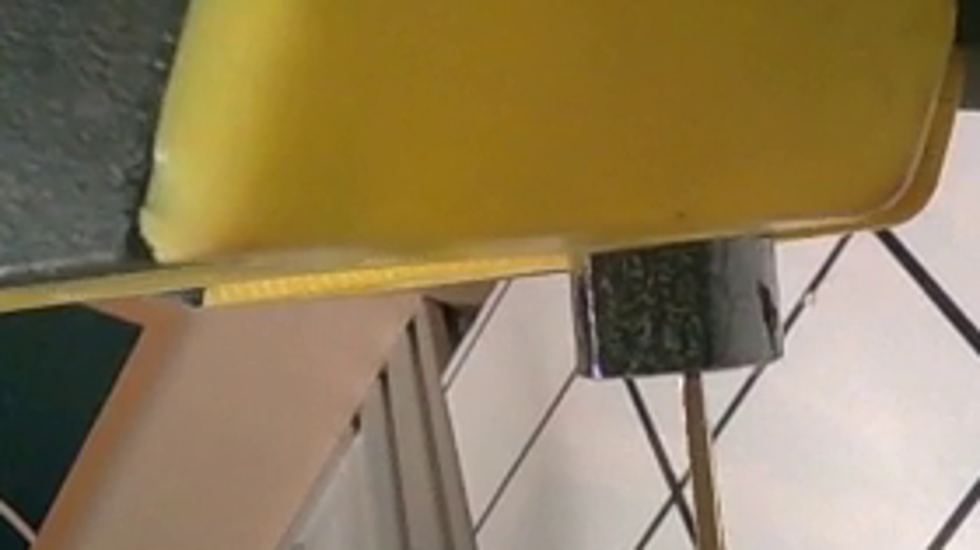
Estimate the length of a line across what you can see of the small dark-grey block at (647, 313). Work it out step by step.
Actual span ≈ 1.2 cm
Opposite edges: (574, 321), (776, 299)
Apparent span = √((776 - 574)² + (321 - 299)²) = 203 px
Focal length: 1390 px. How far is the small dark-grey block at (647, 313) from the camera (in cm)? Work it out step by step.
Distance from the camera = focal length × actual span / apparent span = 1390 × 1.2 / 203 = 8.2 cm
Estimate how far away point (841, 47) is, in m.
0.070
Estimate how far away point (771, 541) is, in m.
0.355
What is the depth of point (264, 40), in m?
0.057
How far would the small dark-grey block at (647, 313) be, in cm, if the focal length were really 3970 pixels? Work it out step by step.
Distance from the camera = focal length × actual span / apparent span = 3970 × 1.2 / 203 = 23.5 cm
